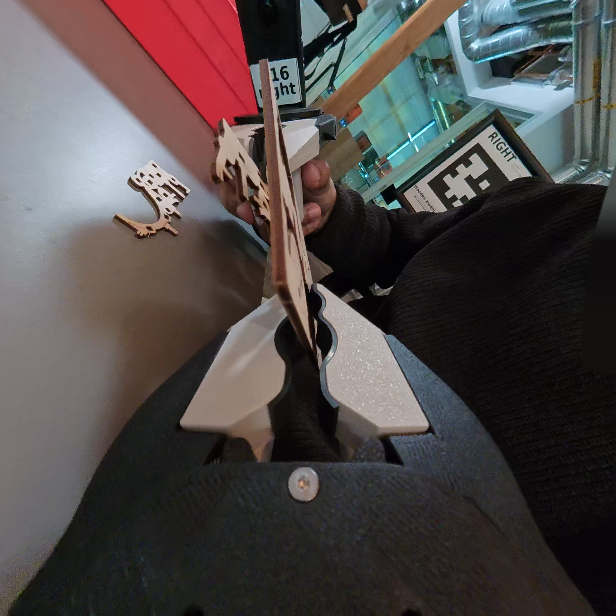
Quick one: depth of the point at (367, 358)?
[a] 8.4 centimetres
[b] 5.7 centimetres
a
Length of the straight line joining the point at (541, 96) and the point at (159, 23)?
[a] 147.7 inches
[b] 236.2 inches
a
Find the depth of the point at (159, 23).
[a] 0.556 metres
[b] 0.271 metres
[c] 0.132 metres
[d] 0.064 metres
b
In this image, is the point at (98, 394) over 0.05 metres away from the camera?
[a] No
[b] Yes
b
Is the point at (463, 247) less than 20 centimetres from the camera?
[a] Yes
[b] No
b
